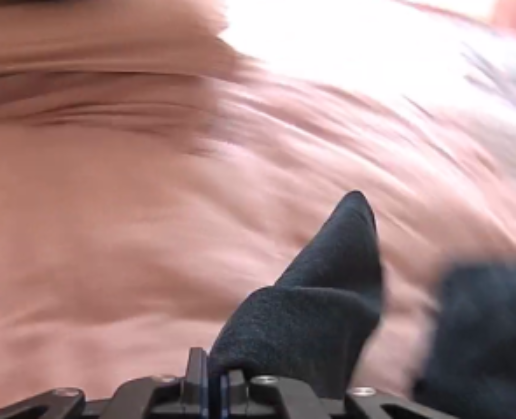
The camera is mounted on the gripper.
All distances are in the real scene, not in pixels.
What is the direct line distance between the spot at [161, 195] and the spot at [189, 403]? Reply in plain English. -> The direct distance between the spot at [161, 195] and the spot at [189, 403] works out to 14.6 in.
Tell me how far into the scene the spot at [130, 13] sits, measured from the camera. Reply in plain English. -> The spot at [130, 13] appears at a camera distance of 20.4 in.
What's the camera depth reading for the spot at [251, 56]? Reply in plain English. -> Relative to the camera, the spot at [251, 56] sits at a depth of 28.6 in.
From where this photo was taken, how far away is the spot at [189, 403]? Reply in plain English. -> The scene depth at the spot at [189, 403] is 3.7 in.
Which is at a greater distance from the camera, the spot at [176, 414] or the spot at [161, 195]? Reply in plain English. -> Of the spot at [176, 414] and the spot at [161, 195], the more distant from the viewpoint is the spot at [161, 195].
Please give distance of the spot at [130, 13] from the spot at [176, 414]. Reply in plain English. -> The distance from the spot at [130, 13] to the spot at [176, 414] is 21.4 in.
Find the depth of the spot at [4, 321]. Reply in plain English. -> The camera sees the spot at [4, 321] at a depth of 12.6 in.
